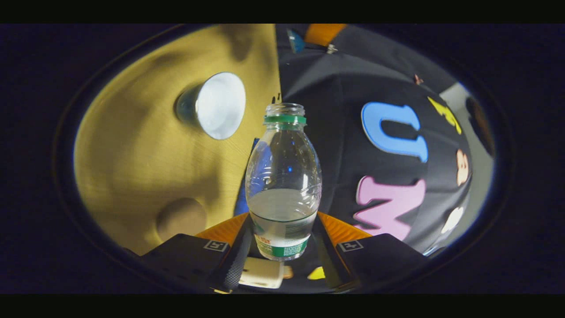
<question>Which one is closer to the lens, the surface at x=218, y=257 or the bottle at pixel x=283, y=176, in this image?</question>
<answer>surface at x=218, y=257</answer>
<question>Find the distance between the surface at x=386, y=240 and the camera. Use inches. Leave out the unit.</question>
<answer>2.7</answer>
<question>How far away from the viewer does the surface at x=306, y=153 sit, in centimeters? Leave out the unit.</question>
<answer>10.3</answer>
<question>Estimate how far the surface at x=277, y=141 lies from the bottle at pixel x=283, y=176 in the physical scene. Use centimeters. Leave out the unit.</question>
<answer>2.8</answer>
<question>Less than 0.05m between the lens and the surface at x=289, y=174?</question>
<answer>No.</answer>
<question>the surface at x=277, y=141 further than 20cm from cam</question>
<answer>No.</answer>
